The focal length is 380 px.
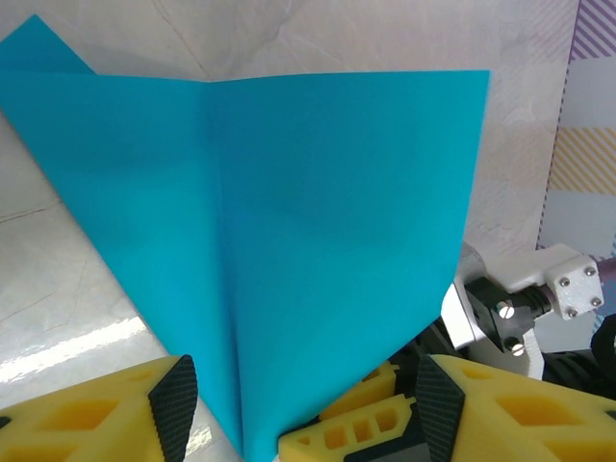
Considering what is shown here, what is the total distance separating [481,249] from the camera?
1.244ft

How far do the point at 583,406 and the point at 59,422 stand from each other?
0.090 meters

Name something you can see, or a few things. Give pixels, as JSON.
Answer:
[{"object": "sheet", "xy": [289, 221]}]

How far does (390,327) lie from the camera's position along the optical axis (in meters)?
0.162

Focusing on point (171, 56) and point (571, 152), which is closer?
point (171, 56)

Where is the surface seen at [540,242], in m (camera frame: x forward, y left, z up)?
(0.565, -0.359, -0.015)

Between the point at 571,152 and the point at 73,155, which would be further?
the point at 571,152

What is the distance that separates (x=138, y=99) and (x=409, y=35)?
173mm

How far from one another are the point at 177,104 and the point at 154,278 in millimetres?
64

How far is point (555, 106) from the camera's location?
45.4 centimetres

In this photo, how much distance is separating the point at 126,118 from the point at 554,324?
26.39 inches

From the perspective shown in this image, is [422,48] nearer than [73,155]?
No

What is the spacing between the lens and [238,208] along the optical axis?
147mm

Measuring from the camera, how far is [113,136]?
4.70 inches

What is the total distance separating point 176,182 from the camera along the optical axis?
5.36 inches

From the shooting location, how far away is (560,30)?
0.410 metres

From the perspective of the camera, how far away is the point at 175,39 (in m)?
0.132

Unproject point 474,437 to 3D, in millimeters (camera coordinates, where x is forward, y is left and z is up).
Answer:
(64, -29, -35)
